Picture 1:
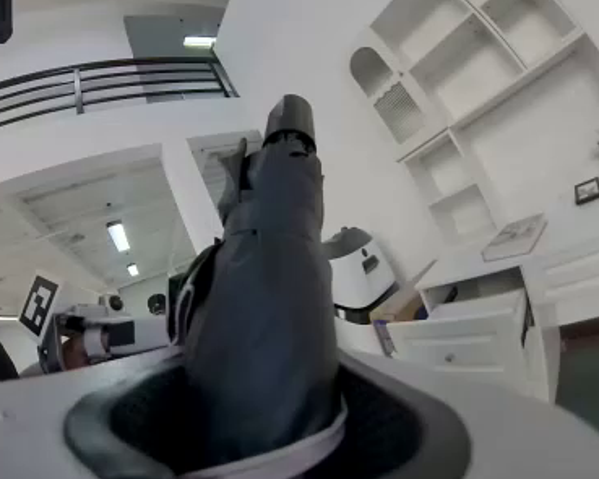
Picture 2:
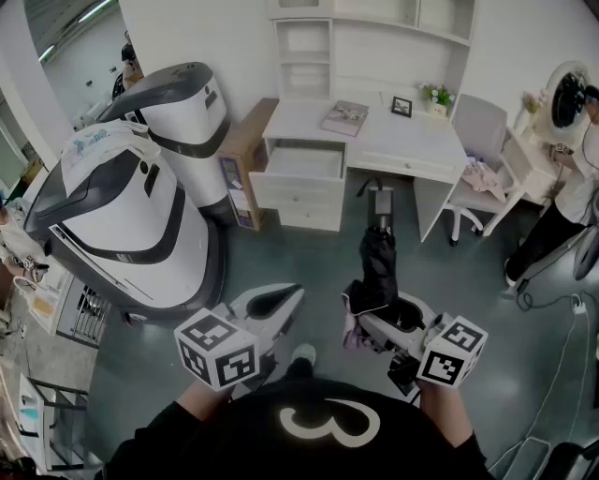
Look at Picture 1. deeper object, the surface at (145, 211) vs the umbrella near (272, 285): surface at (145, 211)
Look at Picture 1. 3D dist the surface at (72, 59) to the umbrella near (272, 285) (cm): 348
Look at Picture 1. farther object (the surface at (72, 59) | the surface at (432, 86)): surface at (72, 59)
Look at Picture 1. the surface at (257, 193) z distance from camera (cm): 10
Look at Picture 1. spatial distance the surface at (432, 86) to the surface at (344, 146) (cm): 74
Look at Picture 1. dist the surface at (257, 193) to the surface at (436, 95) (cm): 143
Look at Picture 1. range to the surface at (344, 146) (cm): 173
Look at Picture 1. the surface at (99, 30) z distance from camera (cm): 186
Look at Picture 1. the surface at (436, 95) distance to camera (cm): 110
